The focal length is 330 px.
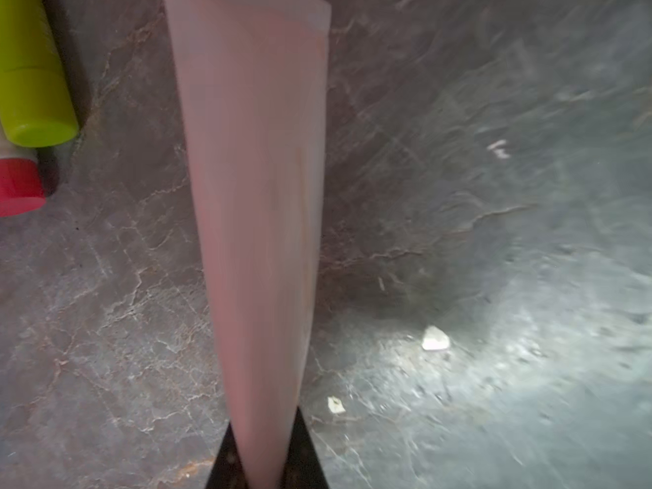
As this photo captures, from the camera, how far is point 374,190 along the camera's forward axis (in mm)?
115

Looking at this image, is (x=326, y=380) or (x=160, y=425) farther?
(x=160, y=425)

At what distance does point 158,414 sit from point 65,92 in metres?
0.16

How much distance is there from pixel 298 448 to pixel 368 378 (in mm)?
59

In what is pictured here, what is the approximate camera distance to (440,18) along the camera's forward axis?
99mm

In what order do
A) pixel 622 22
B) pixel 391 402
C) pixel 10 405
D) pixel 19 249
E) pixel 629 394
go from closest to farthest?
pixel 622 22, pixel 629 394, pixel 391 402, pixel 19 249, pixel 10 405

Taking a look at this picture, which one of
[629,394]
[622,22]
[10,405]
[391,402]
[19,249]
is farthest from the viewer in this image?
[10,405]

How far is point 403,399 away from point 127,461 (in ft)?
0.59

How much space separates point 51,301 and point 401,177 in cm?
20.8

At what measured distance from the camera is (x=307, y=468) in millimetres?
73

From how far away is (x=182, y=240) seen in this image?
0.460 feet

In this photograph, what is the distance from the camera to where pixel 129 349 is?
167 mm

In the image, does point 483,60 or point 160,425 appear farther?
point 160,425

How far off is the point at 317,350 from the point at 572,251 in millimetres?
86

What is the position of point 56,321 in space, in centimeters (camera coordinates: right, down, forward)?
(-16.6, 4.5, 18.1)

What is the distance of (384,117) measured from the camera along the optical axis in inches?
4.28

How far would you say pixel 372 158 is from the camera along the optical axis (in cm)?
11.3

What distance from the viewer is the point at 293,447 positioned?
3.08 inches

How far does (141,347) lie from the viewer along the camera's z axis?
0.16 meters

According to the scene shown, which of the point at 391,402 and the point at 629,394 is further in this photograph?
the point at 391,402

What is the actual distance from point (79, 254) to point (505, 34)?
0.657 ft

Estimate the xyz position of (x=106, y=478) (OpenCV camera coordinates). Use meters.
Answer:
(-0.147, 0.148, 0.204)

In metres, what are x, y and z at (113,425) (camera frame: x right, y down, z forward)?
(-0.131, 0.105, 0.188)
